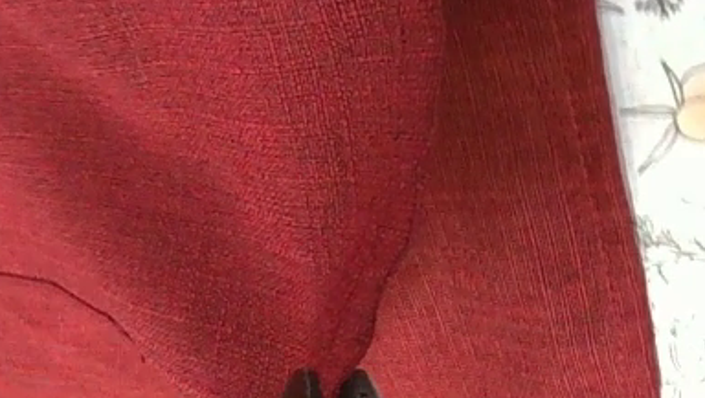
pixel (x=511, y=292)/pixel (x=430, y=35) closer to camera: Pixel (x=430, y=35).
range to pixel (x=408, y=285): 7.7 in.
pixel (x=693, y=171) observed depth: 5.9 in.
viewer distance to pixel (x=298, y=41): 6.3 in.
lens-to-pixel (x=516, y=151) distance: 6.4 in.
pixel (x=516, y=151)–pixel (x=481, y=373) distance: 2.6 in.
